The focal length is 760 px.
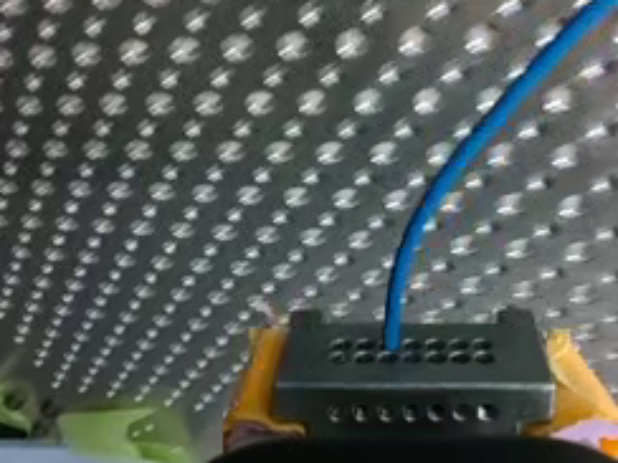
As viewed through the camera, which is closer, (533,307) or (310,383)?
(310,383)

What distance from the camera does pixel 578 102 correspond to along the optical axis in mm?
209

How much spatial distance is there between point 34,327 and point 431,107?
0.28m

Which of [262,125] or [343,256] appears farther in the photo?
[343,256]

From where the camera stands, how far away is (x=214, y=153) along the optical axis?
0.28m

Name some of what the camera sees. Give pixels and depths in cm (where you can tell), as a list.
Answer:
- blue cable [485,130]
- perforated table [110,115]: 29.0 cm

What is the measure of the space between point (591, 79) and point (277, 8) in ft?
0.31

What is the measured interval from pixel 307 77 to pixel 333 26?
21 mm

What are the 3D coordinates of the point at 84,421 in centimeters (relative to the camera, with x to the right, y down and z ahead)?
(-13.4, 11.5, 47.8)

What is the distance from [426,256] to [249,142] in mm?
75

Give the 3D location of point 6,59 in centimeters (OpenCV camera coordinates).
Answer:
(-10.9, -6.2, 29.4)

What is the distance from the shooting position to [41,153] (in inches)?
12.65

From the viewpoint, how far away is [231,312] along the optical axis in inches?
13.69

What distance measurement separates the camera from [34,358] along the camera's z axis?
455mm

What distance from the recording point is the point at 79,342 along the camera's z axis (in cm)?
42.1

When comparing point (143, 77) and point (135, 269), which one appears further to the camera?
point (135, 269)

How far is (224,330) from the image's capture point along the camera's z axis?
1.181 feet

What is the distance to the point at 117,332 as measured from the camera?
1.306 ft
